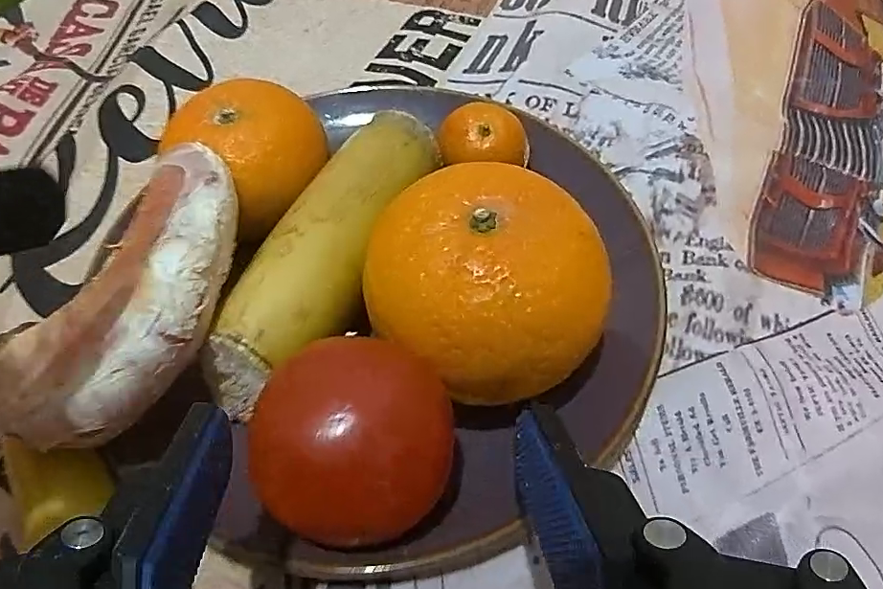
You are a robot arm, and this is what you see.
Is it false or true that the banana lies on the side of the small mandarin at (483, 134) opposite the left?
false
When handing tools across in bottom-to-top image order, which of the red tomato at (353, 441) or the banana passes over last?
the banana
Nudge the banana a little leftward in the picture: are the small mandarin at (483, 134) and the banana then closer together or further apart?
further apart
